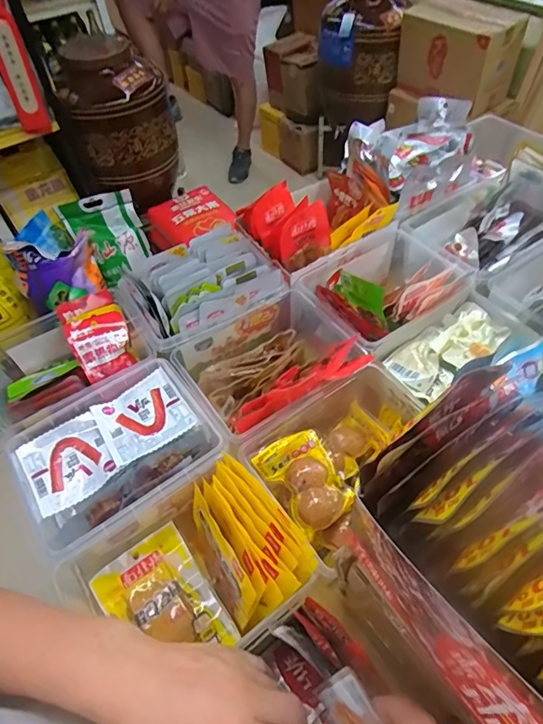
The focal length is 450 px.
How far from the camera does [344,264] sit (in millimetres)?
653

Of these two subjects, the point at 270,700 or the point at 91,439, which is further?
the point at 91,439

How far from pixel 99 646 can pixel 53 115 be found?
155.8cm

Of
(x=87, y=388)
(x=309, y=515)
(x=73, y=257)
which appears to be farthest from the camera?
(x=73, y=257)

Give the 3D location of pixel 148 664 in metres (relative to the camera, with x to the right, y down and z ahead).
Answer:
(-0.082, 0.201, 0.297)

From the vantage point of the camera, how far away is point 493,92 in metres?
1.663

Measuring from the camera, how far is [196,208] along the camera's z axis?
1.700 metres

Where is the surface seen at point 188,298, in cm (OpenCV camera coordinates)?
(-10.4, -8.0, 56.0)

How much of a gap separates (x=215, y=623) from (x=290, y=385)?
242 mm

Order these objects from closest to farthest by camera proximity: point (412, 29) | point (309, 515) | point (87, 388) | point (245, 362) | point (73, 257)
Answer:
point (309, 515)
point (87, 388)
point (245, 362)
point (73, 257)
point (412, 29)

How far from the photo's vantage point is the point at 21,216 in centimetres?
175.9

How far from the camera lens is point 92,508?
1.520 ft

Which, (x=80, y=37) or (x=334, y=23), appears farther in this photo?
(x=334, y=23)

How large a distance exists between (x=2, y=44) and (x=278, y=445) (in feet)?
4.074

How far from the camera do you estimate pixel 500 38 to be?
147.5 cm

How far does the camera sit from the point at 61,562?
406 mm

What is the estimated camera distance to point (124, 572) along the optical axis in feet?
1.473

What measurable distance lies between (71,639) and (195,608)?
15.1 centimetres

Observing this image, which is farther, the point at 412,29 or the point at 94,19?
the point at 412,29

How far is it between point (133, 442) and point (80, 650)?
0.218 metres

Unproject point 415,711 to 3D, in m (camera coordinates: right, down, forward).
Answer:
(0.087, 0.211, 0.271)

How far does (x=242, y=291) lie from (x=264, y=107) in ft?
7.038

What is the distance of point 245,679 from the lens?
0.310 m
